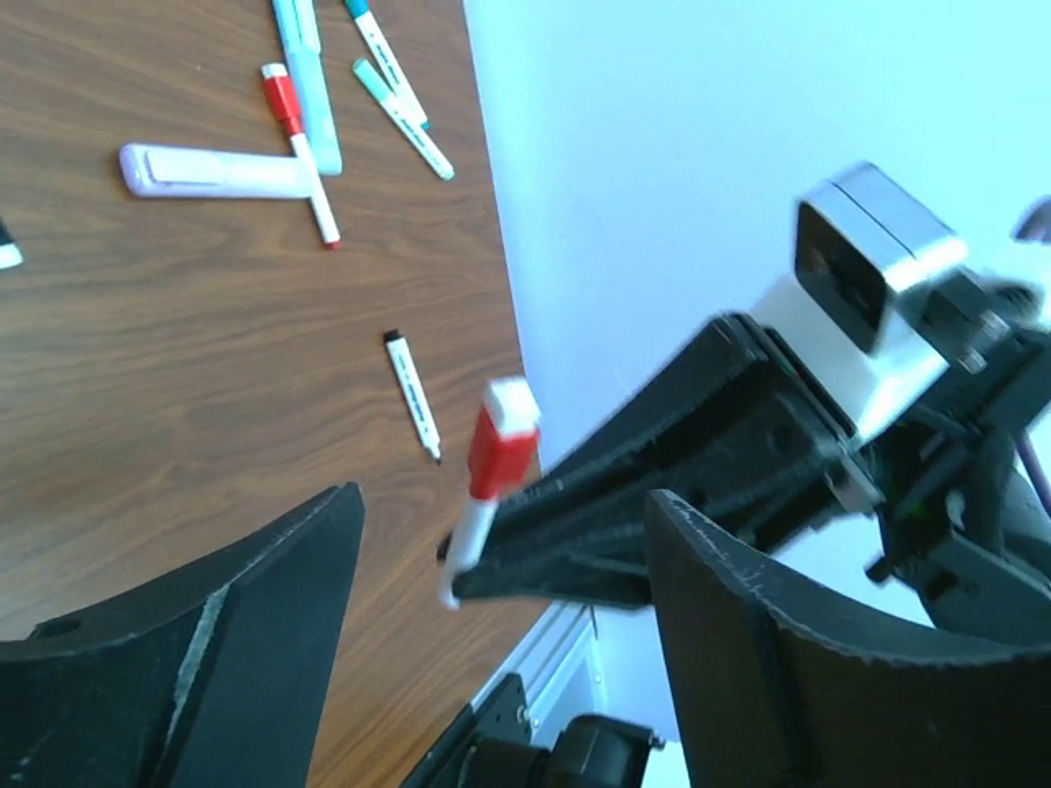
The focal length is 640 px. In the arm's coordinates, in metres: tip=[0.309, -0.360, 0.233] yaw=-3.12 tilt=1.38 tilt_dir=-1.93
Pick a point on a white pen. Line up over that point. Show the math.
White pen: pixel (396, 343)
Where the gripper would land: left of the picture
Error right in the picture: about 0.211 m
Error up in the picture: about 0.156 m
Picture right, in the arm's axes = (cos(yaw), sin(yaw)) = (cos(-3.12), sin(-3.12)) = (-1.000, -0.022)
Picture up, in the arm's axes = (-sin(yaw), cos(yaw)) = (0.022, -1.000)
Move = error right * picture right + error up * picture up = 0.211 * (-1.000, -0.022) + 0.156 * (0.022, -1.000) = (-0.208, -0.161) m
Target = tip + move = (0.309, -0.360) + (-0.208, -0.161) = (0.101, -0.521) m
Distance to move = sqrt((-0.208)^2 + (-0.161)^2) = 0.263 m
Lined up already (within 0.02 m)? 0.263 >= 0.02, so no
